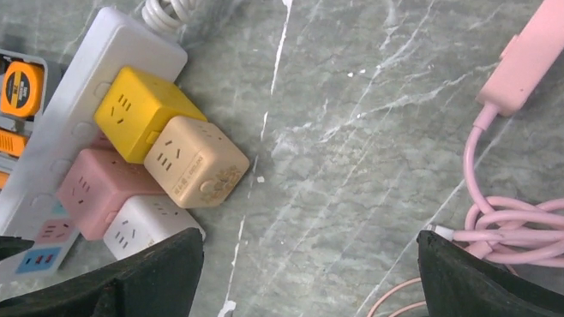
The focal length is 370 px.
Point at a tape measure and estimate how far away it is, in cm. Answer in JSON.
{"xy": [24, 74], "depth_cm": 39.9}
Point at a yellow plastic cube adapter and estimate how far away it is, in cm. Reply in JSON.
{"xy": [143, 101], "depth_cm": 29.9}
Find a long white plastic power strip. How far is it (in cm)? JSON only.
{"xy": [120, 45], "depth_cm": 29.7}
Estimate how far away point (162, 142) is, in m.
0.305
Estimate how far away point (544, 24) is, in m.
0.229
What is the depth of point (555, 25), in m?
0.227
